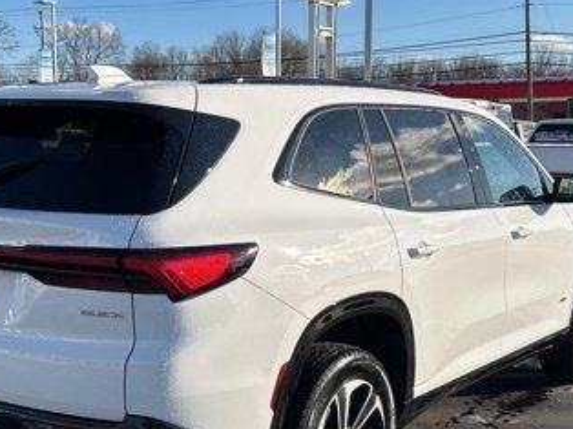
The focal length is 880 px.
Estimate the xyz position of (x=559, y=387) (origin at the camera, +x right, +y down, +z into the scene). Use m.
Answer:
(1.81, 1.16, 5.91)

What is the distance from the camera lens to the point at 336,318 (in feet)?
10.8

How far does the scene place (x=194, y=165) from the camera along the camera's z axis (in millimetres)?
2923

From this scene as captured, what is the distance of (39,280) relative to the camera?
2.82m

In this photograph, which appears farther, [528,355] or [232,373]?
[528,355]

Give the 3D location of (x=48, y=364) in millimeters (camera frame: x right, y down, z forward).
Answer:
(-769, 483, 2782)

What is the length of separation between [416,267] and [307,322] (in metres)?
0.82

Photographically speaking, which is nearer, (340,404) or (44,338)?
(44,338)

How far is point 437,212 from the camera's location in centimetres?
402

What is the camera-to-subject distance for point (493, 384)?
5945 mm

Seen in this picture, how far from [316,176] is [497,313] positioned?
161 cm

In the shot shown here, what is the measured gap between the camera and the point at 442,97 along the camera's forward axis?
4.68 meters

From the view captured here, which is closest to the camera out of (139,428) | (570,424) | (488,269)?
(139,428)

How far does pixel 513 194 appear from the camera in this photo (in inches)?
191

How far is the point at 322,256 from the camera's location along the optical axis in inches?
126

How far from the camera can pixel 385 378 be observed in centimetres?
364

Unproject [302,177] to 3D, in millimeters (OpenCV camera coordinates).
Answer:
(56, -135, 3312)

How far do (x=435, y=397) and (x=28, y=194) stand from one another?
2.14 metres

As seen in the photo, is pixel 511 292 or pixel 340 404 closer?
pixel 340 404

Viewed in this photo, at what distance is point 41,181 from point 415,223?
5.33 ft

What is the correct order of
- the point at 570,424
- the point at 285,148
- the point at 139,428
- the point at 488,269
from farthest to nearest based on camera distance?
the point at 570,424 → the point at 488,269 → the point at 285,148 → the point at 139,428

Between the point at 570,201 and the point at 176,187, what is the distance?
10.5 ft

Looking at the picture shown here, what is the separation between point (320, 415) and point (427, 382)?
2.91 feet
